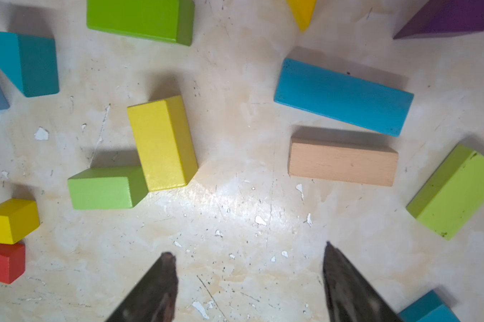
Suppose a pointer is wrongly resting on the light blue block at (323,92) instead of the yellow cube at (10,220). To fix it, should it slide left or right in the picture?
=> Left
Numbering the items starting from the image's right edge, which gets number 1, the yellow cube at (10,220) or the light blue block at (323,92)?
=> The light blue block
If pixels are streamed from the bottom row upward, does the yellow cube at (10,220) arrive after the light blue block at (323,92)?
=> No
